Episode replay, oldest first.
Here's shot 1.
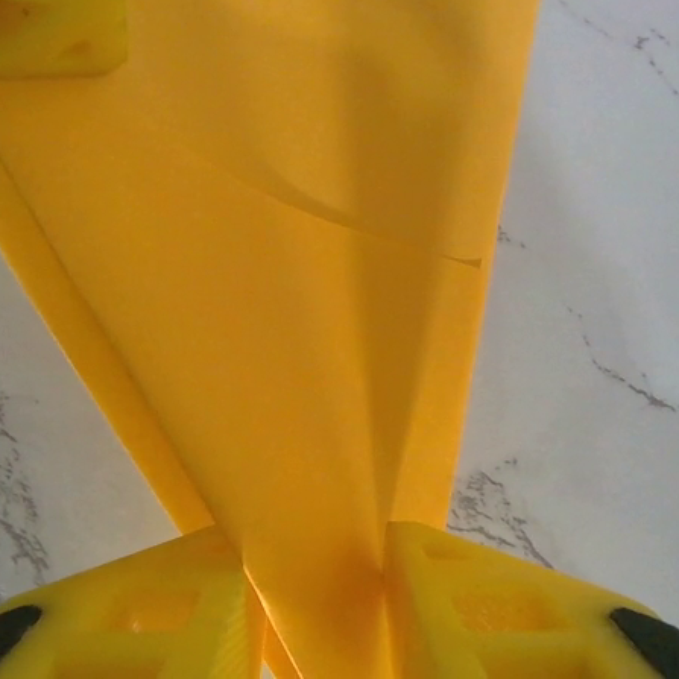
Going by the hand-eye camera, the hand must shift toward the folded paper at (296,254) up.
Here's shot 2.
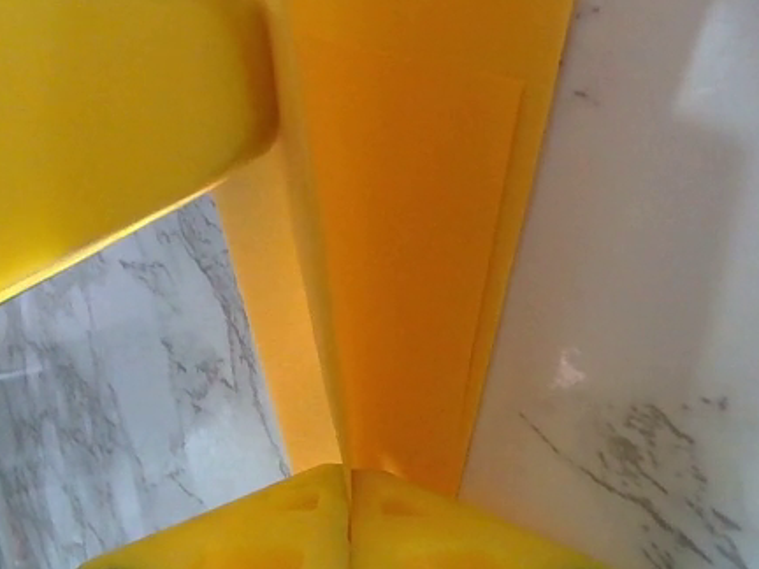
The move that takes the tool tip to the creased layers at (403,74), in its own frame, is one centimetre to the right, six centimetres up and one centimetre forward.
